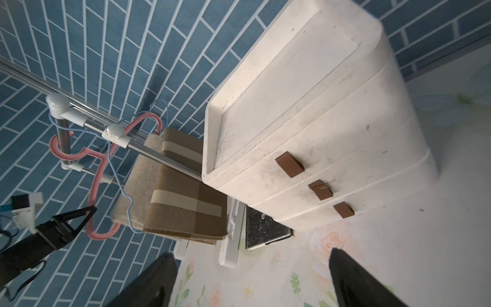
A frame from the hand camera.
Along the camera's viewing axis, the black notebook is 447 mm out.
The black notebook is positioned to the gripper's right.
